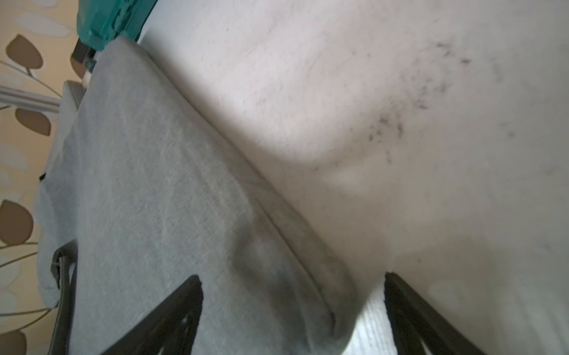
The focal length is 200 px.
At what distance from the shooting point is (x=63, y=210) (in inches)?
11.79

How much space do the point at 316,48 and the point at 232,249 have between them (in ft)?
0.43

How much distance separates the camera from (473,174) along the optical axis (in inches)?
3.49

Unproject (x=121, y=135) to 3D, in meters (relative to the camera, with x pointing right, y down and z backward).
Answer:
(-0.175, -0.040, -0.211)

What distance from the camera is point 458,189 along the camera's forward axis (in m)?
0.09

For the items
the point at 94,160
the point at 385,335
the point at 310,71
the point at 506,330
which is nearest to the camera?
the point at 506,330

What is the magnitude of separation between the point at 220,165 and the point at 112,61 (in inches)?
9.33

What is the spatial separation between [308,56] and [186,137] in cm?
10.5

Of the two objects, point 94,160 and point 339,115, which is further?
point 94,160

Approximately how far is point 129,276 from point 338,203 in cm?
19.4

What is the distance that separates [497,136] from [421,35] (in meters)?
0.06

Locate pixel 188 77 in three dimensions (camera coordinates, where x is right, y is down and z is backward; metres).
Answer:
(-0.103, -0.097, -0.212)

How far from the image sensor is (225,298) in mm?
119

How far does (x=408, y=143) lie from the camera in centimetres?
10.2

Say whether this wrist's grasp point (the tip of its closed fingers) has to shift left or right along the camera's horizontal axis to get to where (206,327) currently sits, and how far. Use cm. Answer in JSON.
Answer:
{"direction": "left", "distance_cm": 5.1}

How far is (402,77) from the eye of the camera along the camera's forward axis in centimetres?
10.4

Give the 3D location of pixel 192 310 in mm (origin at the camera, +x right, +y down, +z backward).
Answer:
(-41, 56, -88)

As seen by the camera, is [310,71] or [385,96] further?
[310,71]

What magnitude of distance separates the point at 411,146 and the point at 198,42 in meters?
0.22

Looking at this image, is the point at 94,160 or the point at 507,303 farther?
the point at 94,160

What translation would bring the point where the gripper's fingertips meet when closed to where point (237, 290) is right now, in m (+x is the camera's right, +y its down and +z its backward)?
(-0.028, 0.011, -0.020)

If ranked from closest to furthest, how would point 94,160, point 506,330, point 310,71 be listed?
point 506,330 → point 310,71 → point 94,160

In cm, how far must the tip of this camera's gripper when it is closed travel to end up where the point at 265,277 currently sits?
1.9

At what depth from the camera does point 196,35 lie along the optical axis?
211 mm

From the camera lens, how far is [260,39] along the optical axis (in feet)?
0.52

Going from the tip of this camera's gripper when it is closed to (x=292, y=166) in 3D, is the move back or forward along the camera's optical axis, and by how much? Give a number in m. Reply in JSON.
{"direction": "forward", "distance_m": 0.038}

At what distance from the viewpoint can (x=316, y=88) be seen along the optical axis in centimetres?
12.8
